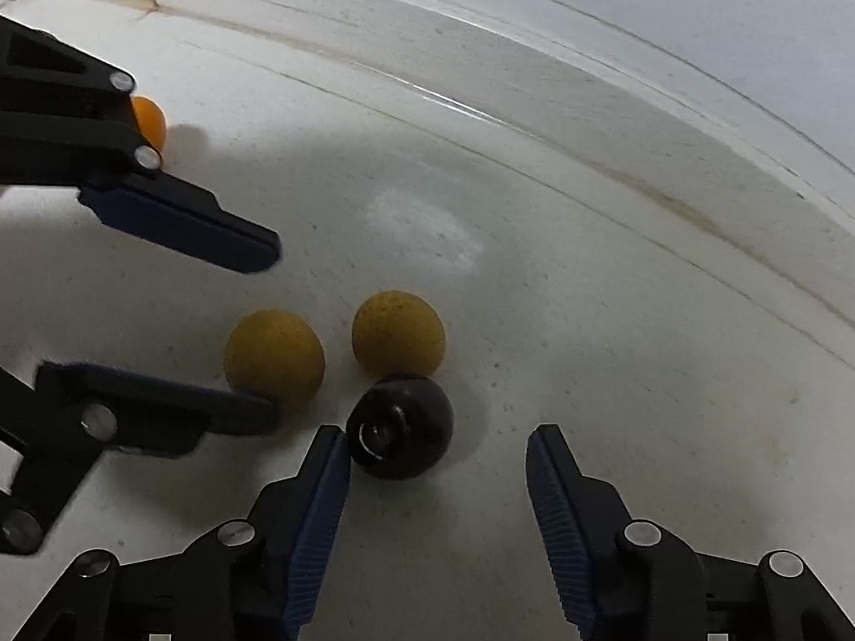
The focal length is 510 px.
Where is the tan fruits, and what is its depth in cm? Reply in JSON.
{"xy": [273, 360], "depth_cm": 11.9}
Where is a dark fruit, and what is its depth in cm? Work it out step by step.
Position in the image: (400, 428)
Edges: (346, 432), (453, 424)
Apparent span = sqrt((453 - 346)**2 + (432 - 424)**2) = 107 px
Real span ~ 2.5 cm
Distance = focal length * real span / apparent span = 510 * 2.5 / 107 = 11.9 cm
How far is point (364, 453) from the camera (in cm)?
11.4
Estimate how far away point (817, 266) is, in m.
0.190
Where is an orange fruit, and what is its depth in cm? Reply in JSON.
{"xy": [150, 118], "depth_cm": 15.7}
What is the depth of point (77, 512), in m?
0.104
